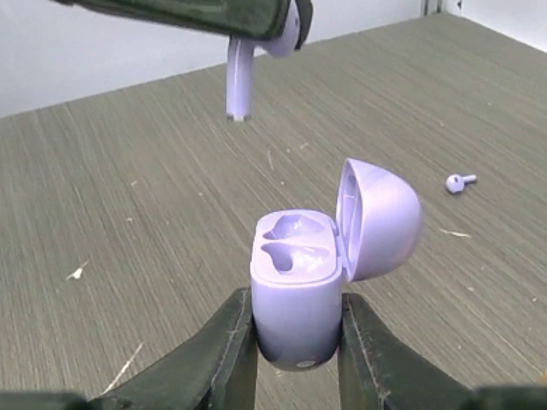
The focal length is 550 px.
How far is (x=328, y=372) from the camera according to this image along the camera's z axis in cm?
32.9

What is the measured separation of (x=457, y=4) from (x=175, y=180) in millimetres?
578

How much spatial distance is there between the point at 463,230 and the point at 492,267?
4.4 centimetres

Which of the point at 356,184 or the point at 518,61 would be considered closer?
the point at 356,184

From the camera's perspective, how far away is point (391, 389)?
7.9 cm

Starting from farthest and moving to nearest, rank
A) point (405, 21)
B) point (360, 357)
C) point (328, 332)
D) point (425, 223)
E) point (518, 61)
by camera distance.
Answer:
point (405, 21)
point (518, 61)
point (425, 223)
point (328, 332)
point (360, 357)

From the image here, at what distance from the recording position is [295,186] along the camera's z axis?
49.3cm

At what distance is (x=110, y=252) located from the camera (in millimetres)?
440

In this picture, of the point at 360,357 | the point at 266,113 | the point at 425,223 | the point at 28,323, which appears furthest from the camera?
the point at 266,113

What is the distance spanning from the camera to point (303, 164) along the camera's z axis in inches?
20.48

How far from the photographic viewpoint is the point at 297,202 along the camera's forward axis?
47.3 cm

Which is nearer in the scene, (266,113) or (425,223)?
(425,223)

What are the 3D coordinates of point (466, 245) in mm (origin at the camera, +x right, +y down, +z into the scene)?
(146, 30, 410)

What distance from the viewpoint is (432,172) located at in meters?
0.49

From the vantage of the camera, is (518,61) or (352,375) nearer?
(352,375)

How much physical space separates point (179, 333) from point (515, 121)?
15.80 inches

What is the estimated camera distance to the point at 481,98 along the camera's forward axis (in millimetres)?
598

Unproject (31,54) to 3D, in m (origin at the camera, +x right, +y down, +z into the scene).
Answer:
(-0.287, -0.179, 0.684)

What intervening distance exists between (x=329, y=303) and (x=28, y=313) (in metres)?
0.34

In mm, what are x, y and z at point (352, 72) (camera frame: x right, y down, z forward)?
(97, -162, 680)

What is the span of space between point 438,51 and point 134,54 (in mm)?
390

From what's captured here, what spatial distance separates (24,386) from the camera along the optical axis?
1.121ft

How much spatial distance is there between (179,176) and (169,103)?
0.16 metres
